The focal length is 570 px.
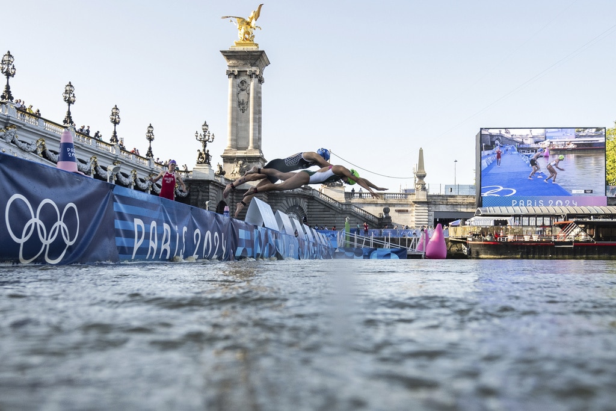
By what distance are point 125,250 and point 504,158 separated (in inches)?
1701

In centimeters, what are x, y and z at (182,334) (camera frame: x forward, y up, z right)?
(126, -28, -28)

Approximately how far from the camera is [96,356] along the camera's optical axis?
1.01 meters

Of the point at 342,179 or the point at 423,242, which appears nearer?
the point at 342,179

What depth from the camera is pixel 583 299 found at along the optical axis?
2.32 m

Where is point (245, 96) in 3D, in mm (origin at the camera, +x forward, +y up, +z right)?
(52125, 9930, -5733)

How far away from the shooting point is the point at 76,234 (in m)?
6.27

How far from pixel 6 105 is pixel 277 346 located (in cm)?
2754

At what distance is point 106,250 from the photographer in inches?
269

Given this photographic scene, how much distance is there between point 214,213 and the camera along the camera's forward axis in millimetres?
10461

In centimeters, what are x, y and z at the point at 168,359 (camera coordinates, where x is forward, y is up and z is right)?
(96, -26, -23)

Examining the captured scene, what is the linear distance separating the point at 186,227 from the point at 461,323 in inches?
315

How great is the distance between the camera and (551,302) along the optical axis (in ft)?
6.97

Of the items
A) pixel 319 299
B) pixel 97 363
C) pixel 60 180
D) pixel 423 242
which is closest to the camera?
pixel 97 363

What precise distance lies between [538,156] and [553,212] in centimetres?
678

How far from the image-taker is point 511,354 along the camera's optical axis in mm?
1012

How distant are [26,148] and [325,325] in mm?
24204

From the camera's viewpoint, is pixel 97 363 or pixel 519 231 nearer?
pixel 97 363

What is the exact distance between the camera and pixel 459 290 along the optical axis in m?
2.69

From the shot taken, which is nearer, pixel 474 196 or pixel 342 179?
pixel 342 179

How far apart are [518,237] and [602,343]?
123ft

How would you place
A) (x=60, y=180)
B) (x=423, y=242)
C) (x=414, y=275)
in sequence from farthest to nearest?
(x=423, y=242) → (x=60, y=180) → (x=414, y=275)

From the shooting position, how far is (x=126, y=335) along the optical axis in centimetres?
124
